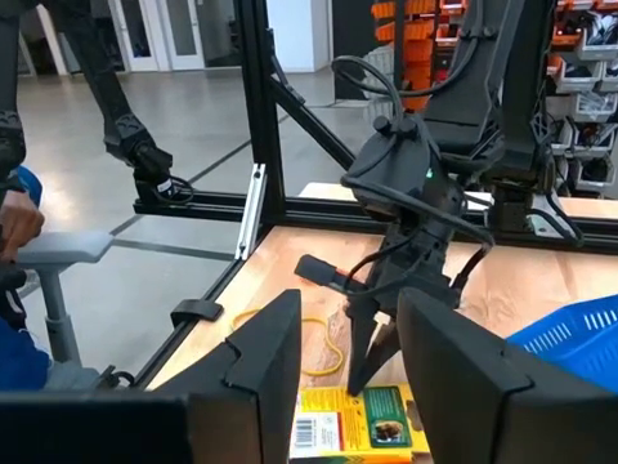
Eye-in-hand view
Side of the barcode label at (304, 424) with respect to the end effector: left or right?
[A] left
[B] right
[A] left

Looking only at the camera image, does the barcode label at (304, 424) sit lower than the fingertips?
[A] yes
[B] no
[A] yes

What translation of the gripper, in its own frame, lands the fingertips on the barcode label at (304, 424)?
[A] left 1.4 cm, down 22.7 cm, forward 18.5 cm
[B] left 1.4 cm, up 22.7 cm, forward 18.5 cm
[A] left 1.4 cm, down 22.7 cm, forward 18.5 cm

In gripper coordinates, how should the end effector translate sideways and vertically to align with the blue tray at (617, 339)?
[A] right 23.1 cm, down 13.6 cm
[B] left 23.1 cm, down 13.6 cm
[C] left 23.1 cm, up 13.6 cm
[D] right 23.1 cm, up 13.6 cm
[A] right 23.1 cm, down 13.6 cm

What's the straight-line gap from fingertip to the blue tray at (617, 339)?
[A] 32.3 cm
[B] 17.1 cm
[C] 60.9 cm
[A] 32.3 cm

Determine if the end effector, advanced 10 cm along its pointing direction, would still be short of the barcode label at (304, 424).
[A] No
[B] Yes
[B] Yes

